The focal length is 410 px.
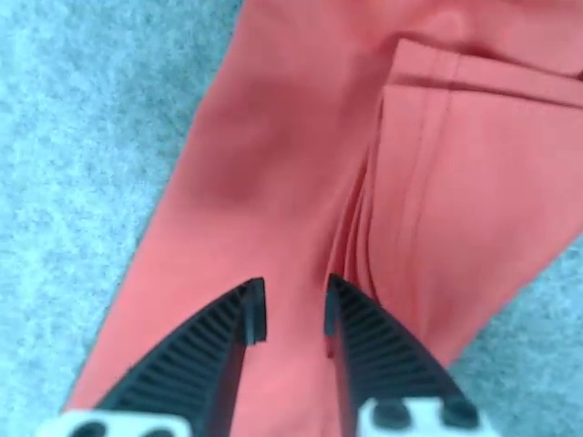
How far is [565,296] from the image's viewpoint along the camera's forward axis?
0.496 feet

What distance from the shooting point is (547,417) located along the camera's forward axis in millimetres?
162

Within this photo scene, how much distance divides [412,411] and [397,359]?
0.057 feet

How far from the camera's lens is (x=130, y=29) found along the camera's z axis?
0.15 m

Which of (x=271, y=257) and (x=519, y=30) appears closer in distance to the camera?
(x=519, y=30)

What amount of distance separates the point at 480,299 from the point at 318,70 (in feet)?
0.32

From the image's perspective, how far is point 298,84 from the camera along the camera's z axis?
145mm

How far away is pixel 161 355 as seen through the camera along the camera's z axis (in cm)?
9.5

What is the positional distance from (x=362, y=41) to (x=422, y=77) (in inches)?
0.94

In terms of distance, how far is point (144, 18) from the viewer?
0.489 ft

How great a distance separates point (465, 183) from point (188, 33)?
0.360ft

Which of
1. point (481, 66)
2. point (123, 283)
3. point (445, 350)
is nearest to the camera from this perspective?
point (481, 66)

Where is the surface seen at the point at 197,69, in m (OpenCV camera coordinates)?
(-0.034, -0.055, 0.151)

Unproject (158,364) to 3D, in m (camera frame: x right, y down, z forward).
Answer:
(-0.029, 0.032, 0.092)

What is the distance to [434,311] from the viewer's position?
14.5cm

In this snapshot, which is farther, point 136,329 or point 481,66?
point 136,329

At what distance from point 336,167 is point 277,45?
4.7 cm

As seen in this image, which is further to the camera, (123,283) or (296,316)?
(123,283)

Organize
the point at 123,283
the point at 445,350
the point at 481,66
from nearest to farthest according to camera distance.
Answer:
the point at 481,66
the point at 445,350
the point at 123,283

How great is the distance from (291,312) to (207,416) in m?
0.07

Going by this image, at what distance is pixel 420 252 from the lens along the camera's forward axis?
0.14 metres

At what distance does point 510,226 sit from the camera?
5.35 inches

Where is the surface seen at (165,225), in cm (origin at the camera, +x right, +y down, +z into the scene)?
(-5.0, 0.2, 16.6)
